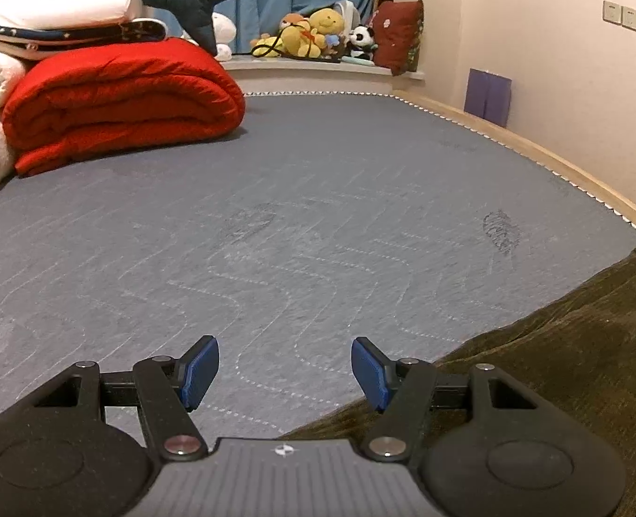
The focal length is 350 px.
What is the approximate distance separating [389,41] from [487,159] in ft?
3.331

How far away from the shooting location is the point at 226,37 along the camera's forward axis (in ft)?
4.045

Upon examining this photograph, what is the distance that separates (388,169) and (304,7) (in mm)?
1747

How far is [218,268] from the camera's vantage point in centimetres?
40.4

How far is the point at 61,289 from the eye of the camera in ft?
1.086

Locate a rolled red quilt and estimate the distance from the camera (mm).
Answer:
(122, 100), 637 mm

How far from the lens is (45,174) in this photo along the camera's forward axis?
0.609m

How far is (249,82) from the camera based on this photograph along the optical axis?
1.287 metres

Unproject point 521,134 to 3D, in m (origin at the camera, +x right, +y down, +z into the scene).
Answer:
(1.005, -0.598, 1.426)

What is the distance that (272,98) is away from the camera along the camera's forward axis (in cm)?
129.3

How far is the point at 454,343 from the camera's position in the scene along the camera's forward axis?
33.9 centimetres

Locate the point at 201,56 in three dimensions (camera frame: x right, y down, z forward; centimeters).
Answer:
(-28.5, -51.2, 74.7)

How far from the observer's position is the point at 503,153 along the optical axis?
39.80 inches

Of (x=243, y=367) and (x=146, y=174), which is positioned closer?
(x=243, y=367)

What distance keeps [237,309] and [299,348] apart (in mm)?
79

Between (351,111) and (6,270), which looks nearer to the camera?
(6,270)

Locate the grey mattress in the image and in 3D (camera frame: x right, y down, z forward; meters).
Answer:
(297, 180), at (-0.037, -0.140, 0.627)

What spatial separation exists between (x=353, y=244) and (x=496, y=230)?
0.275 metres

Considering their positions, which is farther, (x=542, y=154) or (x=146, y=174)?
(x=542, y=154)
